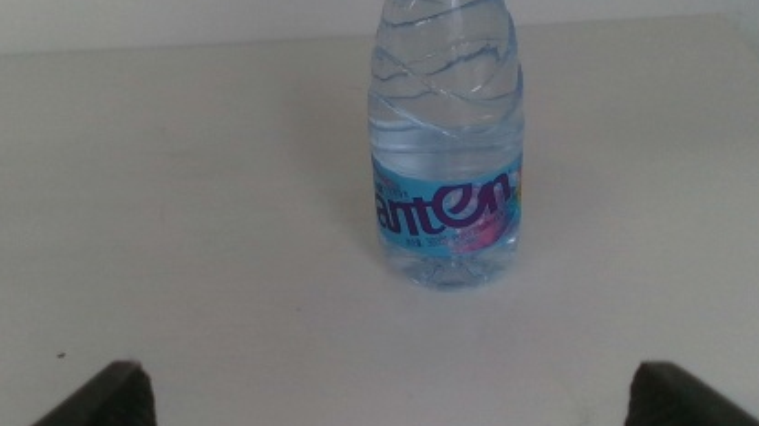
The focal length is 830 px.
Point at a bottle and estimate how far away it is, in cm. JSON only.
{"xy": [447, 95], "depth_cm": 31.4}
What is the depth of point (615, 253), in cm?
38.5
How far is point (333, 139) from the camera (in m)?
0.496
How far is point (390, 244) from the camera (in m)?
0.369
